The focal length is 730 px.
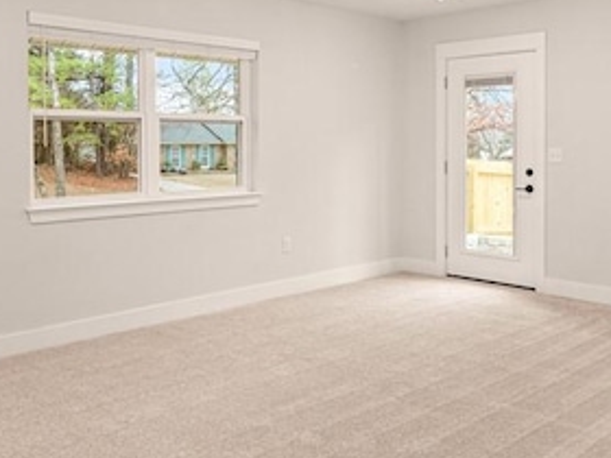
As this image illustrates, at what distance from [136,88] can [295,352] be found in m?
2.13

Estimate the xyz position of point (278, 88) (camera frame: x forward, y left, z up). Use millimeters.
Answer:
(5842, 209, 1137)

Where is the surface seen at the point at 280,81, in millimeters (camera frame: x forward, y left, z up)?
(5855, 192, 1192)

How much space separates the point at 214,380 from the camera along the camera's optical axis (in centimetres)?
394

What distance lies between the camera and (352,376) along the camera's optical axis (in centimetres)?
395

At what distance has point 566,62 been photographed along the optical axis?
5.64 m

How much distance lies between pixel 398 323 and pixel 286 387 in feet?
4.77

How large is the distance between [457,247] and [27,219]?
3.74 metres

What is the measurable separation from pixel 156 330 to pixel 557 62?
370 cm

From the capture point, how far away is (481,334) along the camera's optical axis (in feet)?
15.5

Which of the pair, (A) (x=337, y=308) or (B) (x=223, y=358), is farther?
(A) (x=337, y=308)

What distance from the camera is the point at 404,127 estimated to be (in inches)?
272

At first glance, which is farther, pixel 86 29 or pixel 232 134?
pixel 232 134

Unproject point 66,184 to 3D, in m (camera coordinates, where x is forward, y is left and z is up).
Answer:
(4.83, 1.54, 0.30)

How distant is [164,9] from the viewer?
507 cm

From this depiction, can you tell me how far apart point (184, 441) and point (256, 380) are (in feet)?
2.72

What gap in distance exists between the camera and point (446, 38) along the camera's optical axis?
255 inches

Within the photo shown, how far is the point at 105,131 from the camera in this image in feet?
16.4

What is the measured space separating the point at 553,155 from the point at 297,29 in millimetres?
2330

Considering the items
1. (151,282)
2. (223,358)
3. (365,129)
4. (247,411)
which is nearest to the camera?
(247,411)

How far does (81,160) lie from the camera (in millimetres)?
4889

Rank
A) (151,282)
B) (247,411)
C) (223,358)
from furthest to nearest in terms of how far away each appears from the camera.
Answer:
(151,282), (223,358), (247,411)

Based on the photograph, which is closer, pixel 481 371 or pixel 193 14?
pixel 481 371
